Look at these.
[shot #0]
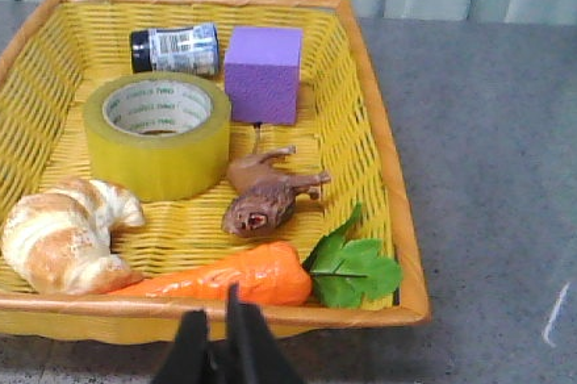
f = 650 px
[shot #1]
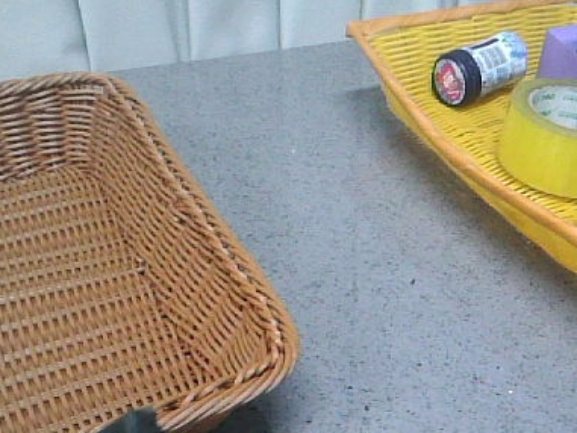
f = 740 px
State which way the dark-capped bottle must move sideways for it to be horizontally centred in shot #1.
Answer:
left
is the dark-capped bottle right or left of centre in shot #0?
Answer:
left
